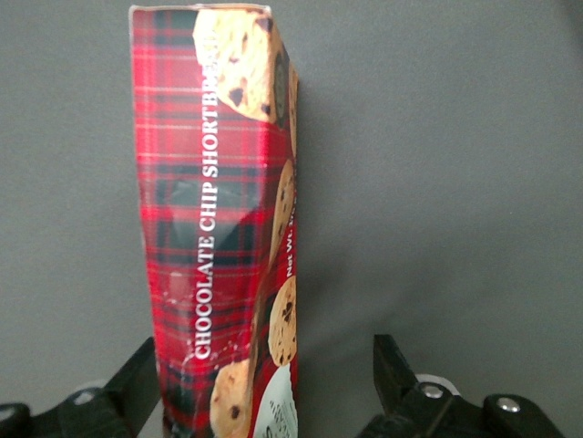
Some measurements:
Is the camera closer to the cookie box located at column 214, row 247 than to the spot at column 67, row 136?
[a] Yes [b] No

a

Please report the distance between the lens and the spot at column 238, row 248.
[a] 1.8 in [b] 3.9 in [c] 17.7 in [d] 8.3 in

b

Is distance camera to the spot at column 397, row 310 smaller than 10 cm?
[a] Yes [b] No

b

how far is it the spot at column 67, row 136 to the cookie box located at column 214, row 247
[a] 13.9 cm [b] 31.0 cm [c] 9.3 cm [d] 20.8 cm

a

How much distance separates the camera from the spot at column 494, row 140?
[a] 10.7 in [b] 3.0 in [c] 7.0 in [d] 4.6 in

c

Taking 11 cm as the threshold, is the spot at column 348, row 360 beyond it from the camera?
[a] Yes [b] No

a

